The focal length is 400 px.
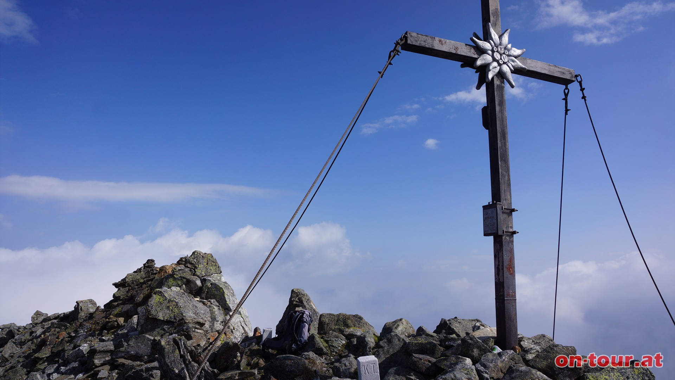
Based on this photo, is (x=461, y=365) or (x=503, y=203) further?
(x=503, y=203)

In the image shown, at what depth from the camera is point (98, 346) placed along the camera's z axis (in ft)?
38.4

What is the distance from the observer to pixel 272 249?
6766 millimetres

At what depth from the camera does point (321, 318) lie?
33.3 feet

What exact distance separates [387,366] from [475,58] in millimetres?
6735

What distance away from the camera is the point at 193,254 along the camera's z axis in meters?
15.0

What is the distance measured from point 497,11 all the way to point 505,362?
7.56 m

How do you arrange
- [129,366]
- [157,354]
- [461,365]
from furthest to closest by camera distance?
[129,366]
[157,354]
[461,365]

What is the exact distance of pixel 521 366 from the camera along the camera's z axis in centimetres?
686

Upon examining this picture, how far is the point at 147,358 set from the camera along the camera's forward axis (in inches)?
426

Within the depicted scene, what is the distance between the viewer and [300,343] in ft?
28.8

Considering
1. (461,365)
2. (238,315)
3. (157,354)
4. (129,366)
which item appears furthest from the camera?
(238,315)

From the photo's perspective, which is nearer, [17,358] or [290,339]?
[290,339]

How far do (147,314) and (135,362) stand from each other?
134cm

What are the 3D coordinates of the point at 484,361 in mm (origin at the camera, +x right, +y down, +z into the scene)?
(2544, 2951, 6945)

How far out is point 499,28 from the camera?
9.34 metres

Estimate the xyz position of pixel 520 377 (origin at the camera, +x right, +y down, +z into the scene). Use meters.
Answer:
(2.94, 3.01, 6.47)

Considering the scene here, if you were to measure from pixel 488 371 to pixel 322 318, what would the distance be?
14.7 ft

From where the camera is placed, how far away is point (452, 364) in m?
6.81

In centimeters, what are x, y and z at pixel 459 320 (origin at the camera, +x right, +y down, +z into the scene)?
(297, 317, 981)

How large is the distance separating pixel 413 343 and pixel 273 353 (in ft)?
10.2

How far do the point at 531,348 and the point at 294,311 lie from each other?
5.01 metres
